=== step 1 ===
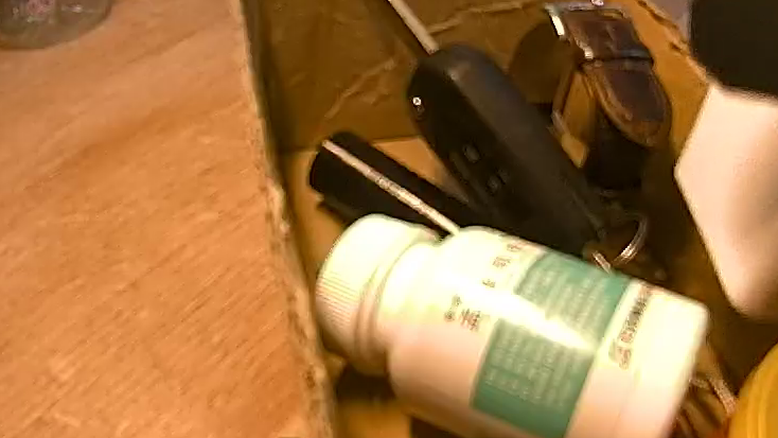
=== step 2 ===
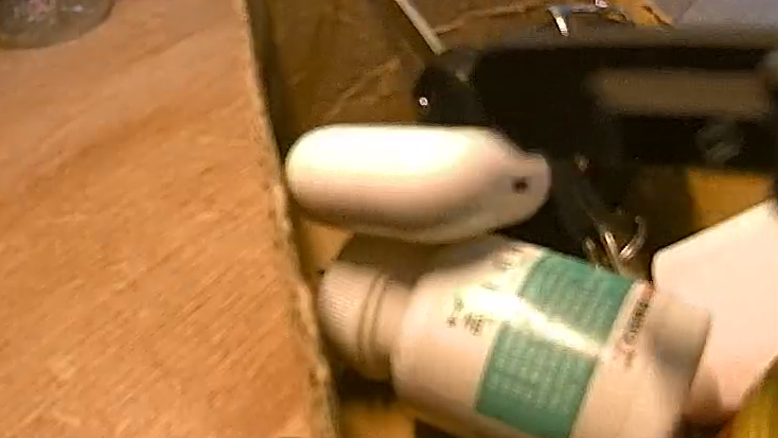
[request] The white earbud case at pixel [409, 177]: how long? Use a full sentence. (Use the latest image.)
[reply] The estimate for the length of the white earbud case at pixel [409, 177] is 5.3 cm.
